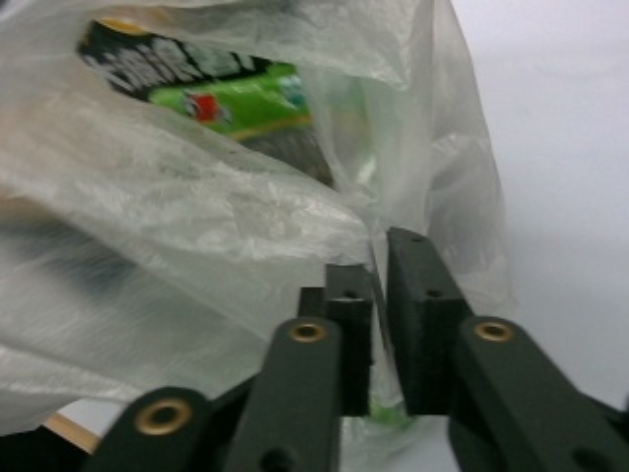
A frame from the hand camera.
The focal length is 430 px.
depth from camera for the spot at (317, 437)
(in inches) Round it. Estimated at 2in.
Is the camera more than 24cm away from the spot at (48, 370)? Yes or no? No
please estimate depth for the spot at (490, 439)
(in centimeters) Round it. Depth: 6cm.
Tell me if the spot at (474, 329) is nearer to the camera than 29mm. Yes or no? No
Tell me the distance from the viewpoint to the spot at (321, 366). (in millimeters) Approximately 64mm.
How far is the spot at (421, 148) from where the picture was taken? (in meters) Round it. Estimated at 0.13m.
